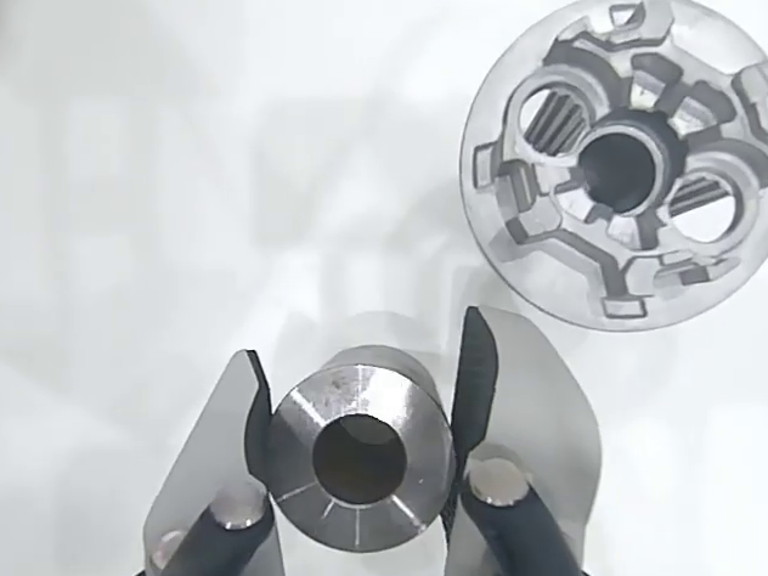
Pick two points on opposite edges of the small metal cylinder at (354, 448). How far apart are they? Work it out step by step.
True size ≈ 3.3 cm
Opposite edges: (269, 448), (451, 448)
Size in the image = 451 - 269 = 182 px
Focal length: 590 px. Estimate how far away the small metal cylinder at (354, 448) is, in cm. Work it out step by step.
Depth = focal length * true size / size in the image = 590 * 3.3 / 182 = 10.7 cm
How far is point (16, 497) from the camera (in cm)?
17.7
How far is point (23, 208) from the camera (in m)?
0.167
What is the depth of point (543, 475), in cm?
9.0
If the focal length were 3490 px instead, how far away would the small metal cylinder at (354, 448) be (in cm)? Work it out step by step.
Depth = focal length * true size / size in the image = 3490 * 3.3 / 182 = 63.3 cm
